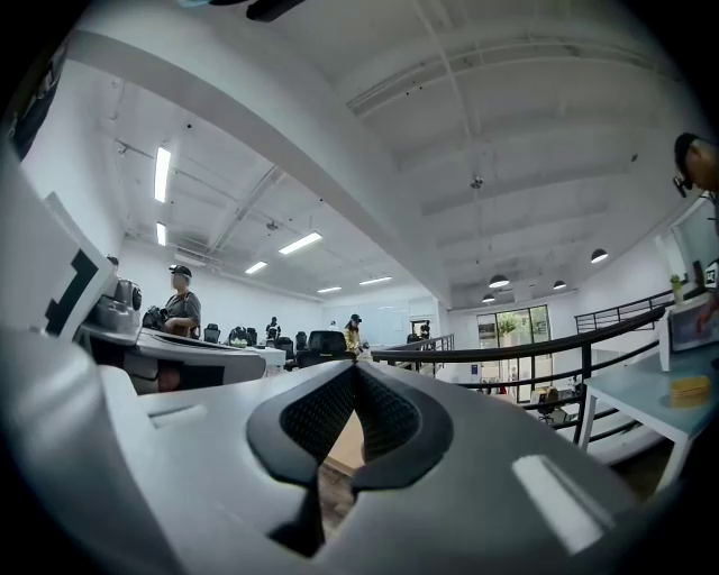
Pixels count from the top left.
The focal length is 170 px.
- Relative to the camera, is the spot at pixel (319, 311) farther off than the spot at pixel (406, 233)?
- yes
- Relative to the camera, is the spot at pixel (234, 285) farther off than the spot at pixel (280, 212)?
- yes
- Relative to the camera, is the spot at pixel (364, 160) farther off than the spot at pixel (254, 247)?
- no
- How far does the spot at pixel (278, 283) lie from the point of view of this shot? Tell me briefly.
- Roughly 6.6 metres from the viewpoint.
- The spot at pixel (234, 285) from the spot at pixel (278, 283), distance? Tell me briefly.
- 1.7 metres
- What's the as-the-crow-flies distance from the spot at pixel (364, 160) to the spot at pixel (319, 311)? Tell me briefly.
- It comes to 6.9 metres.
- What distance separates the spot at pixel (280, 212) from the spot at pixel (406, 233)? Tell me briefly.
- Roughly 2.9 metres in a straight line.
